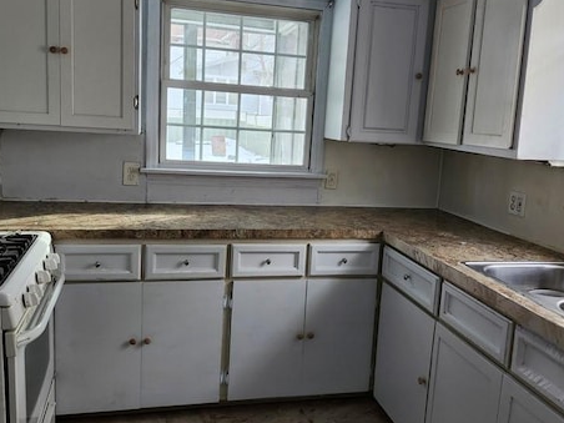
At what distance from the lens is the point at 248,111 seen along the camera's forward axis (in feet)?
9.52

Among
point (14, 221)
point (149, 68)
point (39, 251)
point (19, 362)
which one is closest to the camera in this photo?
point (19, 362)

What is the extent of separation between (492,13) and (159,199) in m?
1.77

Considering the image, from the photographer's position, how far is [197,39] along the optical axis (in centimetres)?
277

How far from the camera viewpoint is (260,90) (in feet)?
9.45

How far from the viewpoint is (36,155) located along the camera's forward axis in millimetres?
2620

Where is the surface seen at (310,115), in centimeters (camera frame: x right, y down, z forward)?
(15, -53, 295)

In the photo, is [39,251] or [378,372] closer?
[39,251]

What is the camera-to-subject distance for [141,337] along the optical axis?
232cm

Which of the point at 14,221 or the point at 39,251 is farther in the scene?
the point at 14,221

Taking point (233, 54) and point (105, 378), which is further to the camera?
point (233, 54)

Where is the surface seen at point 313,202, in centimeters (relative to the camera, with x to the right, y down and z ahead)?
(18, -5, 298)

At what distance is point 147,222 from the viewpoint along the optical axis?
233 centimetres

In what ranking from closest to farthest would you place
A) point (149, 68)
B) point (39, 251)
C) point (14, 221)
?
1. point (39, 251)
2. point (14, 221)
3. point (149, 68)

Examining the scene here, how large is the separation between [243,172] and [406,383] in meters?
1.31

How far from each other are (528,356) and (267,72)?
1939 millimetres

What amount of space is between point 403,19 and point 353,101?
0.47 m

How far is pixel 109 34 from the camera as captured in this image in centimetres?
238

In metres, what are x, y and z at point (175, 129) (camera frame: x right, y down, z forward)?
(-0.56, -0.43, 2.82)

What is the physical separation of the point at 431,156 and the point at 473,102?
0.77 meters

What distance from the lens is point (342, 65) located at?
8.77 ft

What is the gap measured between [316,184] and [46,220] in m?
1.38

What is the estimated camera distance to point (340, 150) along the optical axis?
9.78 feet
